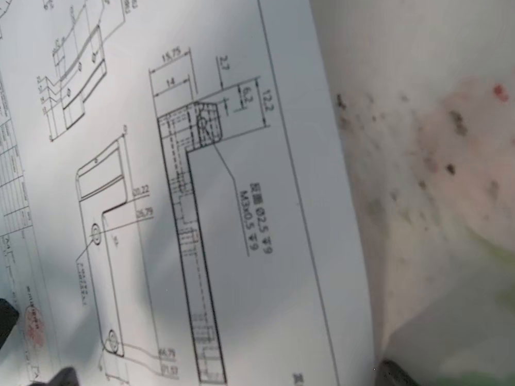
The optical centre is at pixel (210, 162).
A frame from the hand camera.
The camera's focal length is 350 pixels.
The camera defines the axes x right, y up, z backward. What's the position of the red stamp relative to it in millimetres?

(-100, -67, -184)

